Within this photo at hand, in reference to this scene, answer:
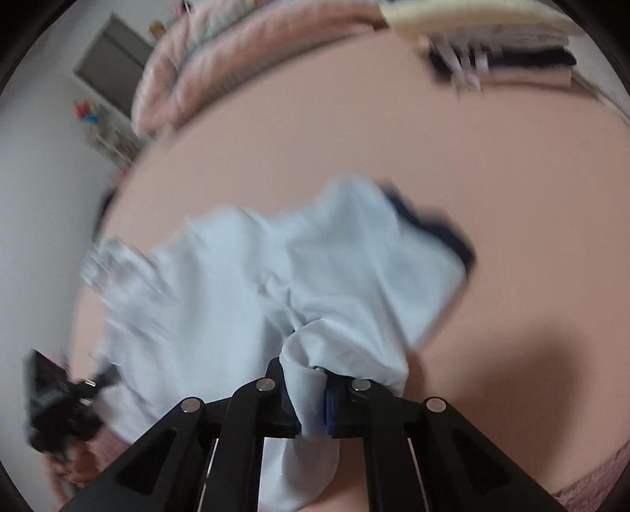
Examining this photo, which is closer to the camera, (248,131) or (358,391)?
(358,391)

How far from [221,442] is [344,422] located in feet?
0.12

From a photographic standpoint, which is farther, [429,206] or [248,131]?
[248,131]

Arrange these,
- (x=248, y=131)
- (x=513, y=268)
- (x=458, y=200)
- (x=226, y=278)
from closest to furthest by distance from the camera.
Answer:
1. (x=513, y=268)
2. (x=458, y=200)
3. (x=226, y=278)
4. (x=248, y=131)

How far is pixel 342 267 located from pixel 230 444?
10.8cm

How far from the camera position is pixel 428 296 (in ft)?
0.36

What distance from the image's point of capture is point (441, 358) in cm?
10.2

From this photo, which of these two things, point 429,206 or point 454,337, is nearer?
point 454,337

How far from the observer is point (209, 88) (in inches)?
21.85

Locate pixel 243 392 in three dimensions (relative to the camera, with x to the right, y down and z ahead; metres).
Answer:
(-0.024, 0.040, 0.074)

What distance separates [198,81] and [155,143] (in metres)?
0.57

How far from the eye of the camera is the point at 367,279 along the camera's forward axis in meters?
0.13

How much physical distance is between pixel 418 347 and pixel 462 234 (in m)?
0.07

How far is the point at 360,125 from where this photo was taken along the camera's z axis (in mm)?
198

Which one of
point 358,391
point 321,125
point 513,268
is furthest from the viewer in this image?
point 321,125

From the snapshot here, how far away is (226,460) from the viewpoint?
0.146ft

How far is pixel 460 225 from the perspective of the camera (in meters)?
0.12

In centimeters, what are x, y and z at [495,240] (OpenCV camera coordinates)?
(10.0, -1.8, 10.8)

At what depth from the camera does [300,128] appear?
0.24 metres

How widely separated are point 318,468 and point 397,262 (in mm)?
112

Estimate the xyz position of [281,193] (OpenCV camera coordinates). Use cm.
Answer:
(-3.0, -7.1, 20.8)

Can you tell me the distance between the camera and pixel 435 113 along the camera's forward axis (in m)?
0.16

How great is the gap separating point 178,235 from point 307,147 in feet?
0.64
